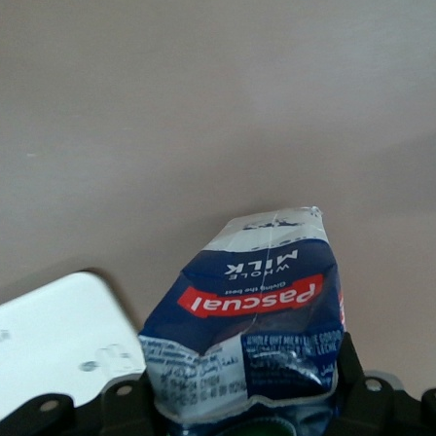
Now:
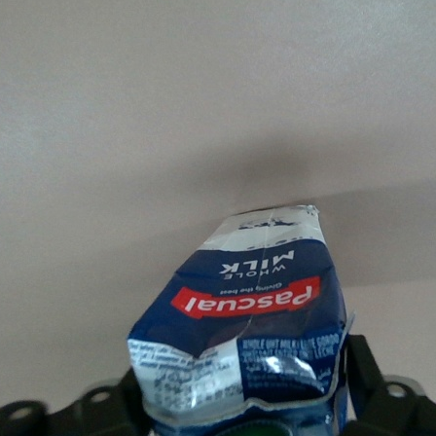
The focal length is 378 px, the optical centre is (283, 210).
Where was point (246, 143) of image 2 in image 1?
[433, 185]
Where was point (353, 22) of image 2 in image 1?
out of view
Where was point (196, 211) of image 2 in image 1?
[397, 232]
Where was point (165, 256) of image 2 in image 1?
[374, 264]
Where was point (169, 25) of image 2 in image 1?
[385, 119]
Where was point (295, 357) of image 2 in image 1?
moved
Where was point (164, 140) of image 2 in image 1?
[378, 188]
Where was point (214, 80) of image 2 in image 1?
[413, 148]
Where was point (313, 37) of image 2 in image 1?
out of view
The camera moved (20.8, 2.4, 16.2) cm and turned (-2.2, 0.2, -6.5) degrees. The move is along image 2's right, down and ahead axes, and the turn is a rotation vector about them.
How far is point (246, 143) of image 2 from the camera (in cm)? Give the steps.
Same point in image 1: (433, 185)
Lens distortion: small
With the camera's turn undone = (433, 185) rotated by (2.2, -0.2, 6.5) degrees = (435, 188)
Parallax in x = 435 - 246 = 189 px
Pixels from centre = 435 - 283 = 152 px
Depth = (focal length × move right - pixels from centre × move ahead) / parallax = (378 × 20.8 - 152 × 16.2) / 189 = (7862.4 - 2462.4) / 189 = 5400 / 189 = 28.6 cm
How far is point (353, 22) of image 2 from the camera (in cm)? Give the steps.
Same point in image 1: out of view, so can't triangulate
Depth ≈ 25.3 cm
